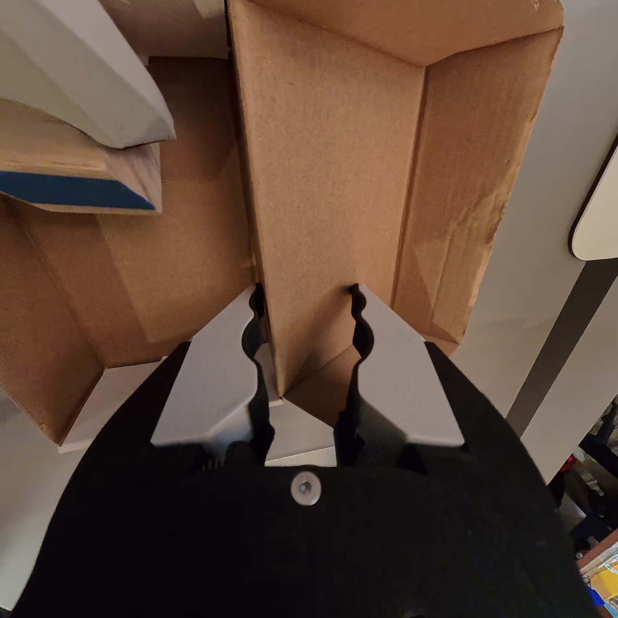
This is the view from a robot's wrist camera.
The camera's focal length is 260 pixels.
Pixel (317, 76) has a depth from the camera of 8.7 cm.
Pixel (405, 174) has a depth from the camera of 14.4 cm.
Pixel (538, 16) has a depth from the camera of 9.0 cm.
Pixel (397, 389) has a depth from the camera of 7.4 cm.
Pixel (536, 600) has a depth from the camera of 3.8 cm.
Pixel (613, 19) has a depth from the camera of 13.4 cm.
